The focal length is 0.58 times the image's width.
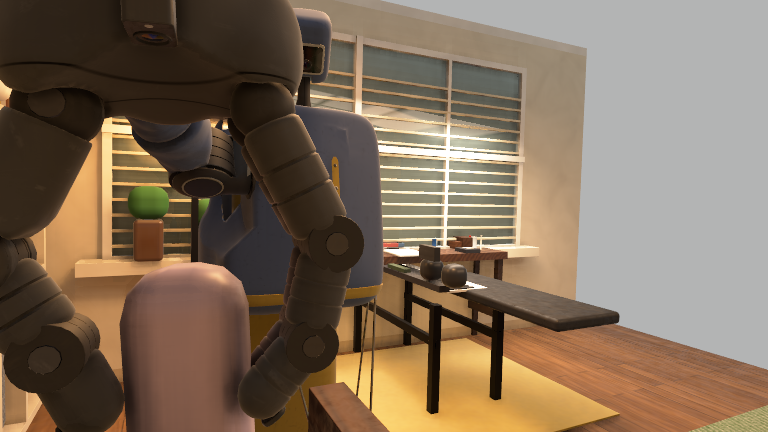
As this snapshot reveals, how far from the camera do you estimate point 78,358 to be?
0.16 m

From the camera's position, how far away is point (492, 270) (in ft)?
13.35

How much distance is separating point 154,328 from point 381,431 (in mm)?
598

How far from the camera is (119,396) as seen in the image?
0.575 feet

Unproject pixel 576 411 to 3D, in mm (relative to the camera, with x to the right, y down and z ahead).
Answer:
(1089, 1106, 2566)

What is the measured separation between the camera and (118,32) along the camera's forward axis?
5.86 inches

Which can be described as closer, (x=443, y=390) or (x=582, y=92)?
(x=443, y=390)

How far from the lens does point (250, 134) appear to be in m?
0.17

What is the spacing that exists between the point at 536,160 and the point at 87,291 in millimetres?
3672

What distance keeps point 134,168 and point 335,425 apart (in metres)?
2.59

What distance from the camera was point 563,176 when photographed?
4.39 metres

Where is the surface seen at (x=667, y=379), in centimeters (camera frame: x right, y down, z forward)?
(194.5, 112.2, 311.1)

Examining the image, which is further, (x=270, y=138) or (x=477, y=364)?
(x=477, y=364)

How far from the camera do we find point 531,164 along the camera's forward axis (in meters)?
4.21

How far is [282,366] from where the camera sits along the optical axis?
0.578 feet

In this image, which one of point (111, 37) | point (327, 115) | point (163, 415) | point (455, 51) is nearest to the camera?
point (111, 37)

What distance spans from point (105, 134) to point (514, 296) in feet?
8.35

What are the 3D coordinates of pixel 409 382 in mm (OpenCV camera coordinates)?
(163, 1067, 2905)

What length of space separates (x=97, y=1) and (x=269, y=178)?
7.9 cm

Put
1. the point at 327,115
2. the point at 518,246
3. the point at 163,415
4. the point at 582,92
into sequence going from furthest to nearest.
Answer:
the point at 582,92 > the point at 518,246 > the point at 327,115 > the point at 163,415

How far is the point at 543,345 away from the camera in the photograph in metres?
3.77

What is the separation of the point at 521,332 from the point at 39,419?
3514 mm

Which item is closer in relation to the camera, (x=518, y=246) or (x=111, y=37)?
(x=111, y=37)
